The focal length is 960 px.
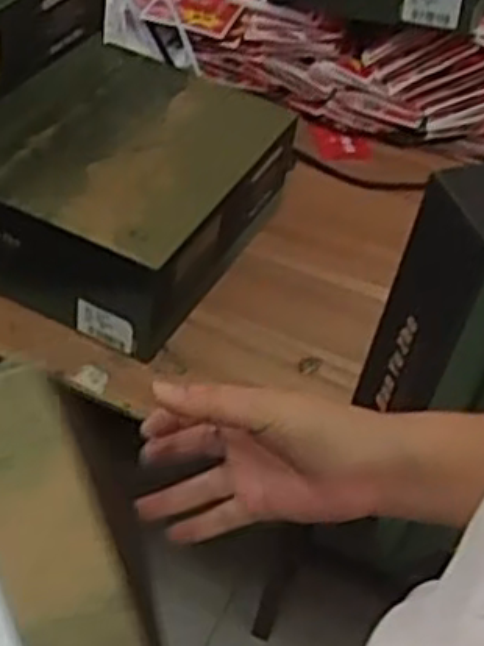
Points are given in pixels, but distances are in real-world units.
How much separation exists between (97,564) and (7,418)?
3.20 inches

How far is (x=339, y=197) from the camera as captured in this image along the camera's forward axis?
122.0cm

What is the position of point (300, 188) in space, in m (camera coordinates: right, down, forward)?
(0.070, -0.163, 1.220)

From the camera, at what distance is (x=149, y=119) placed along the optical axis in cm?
106.3

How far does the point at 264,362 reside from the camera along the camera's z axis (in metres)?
1.015

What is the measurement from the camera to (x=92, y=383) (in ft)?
3.123

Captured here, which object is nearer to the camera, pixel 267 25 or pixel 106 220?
pixel 106 220

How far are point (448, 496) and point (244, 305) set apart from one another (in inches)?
23.17

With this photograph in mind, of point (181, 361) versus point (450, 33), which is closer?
point (181, 361)

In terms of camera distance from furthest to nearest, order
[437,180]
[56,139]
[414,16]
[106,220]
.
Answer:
[414,16] > [56,139] > [106,220] > [437,180]

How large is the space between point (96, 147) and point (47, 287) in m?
0.160

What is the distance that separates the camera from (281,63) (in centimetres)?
135.5

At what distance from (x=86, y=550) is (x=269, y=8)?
101.7 cm

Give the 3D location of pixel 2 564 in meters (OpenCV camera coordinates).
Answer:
(-0.109, 0.109, 0.417)

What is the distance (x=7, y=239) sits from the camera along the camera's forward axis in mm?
954

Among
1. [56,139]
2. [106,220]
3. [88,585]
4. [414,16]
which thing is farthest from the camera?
[414,16]

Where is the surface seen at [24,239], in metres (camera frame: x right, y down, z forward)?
(-0.215, -0.082, 0.943)

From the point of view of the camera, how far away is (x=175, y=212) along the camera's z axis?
0.947m

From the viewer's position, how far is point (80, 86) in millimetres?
1094

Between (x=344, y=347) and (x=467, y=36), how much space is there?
44.5 cm

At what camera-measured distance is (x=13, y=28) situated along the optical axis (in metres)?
0.976

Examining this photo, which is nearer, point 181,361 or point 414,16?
point 181,361

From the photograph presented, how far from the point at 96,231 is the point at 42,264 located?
0.075 meters
